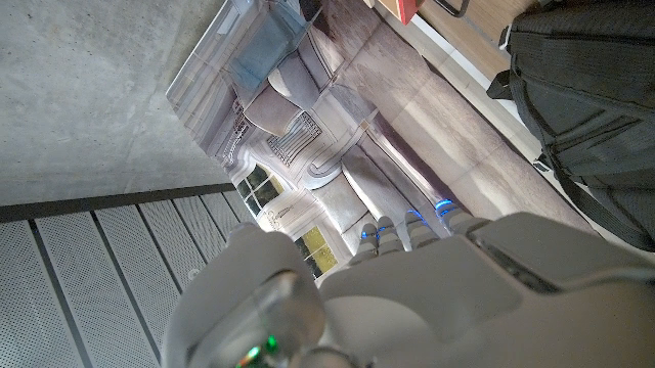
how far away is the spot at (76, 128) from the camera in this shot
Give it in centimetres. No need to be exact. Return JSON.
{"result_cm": 95}
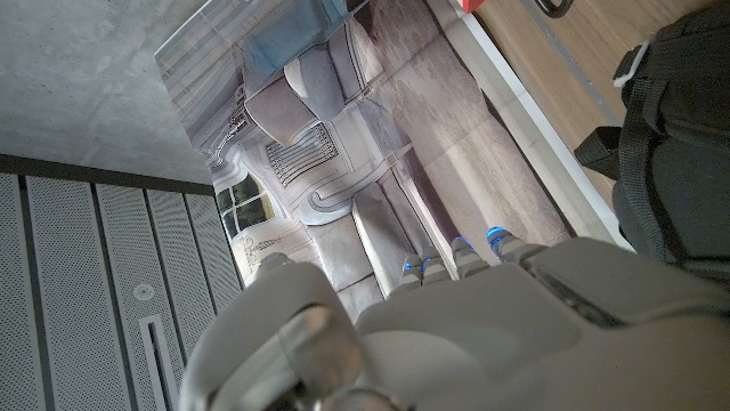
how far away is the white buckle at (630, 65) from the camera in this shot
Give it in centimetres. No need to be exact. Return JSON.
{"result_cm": 19}
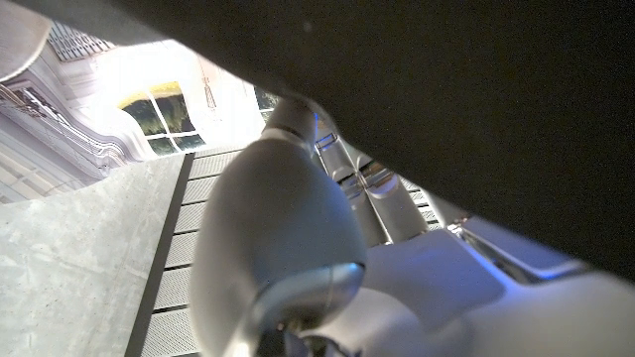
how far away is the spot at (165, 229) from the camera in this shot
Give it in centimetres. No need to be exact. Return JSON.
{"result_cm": 137}
